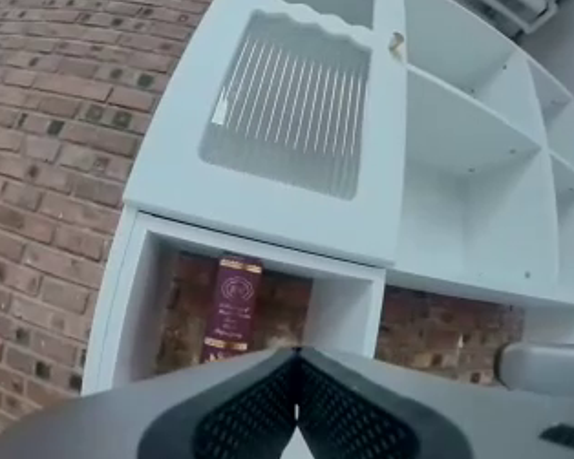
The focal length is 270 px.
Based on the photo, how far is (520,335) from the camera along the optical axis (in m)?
0.730

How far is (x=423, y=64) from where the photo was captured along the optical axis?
66.0cm

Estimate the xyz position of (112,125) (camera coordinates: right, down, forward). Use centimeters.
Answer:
(-40.9, -23.9, 56.1)

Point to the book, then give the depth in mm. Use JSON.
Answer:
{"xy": [236, 308], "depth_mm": 264}

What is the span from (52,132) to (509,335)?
1419 millimetres

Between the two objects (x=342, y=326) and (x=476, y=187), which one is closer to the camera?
(x=342, y=326)

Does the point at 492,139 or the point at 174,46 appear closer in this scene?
the point at 492,139

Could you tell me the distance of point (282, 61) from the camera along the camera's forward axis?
322 millimetres

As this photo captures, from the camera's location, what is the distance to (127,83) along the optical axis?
0.582 meters

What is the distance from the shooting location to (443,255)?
0.616 metres

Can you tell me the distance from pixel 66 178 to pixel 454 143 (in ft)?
2.839

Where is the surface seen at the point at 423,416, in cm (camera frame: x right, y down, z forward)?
(3.2, 4.5, 5.5)

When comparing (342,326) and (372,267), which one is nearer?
(372,267)

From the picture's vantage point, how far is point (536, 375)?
0.096m

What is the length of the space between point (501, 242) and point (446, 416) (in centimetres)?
65.6

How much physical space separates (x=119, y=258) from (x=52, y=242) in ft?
1.360

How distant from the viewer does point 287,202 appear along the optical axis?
0.284 m

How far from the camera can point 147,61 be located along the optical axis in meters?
0.602
